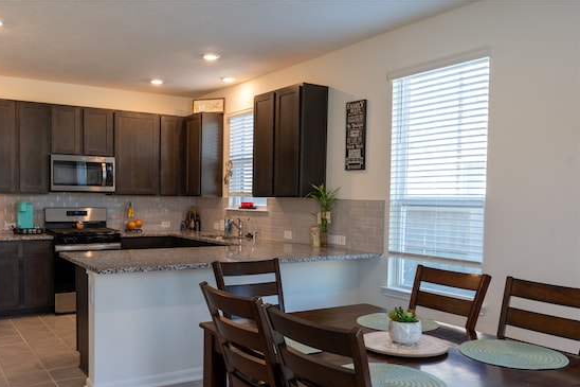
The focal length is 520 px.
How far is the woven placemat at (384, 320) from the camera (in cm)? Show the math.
Opposite edges: (356, 321), (437, 322)
Real size ≈ 37.8 cm
Size in the image = √((437 − 356)² + (322 − 321)²) = 81 px
Distance from the camera = focal length × real size ÷ size in the image = 520 × 37.8 ÷ 81 = 242.7 cm
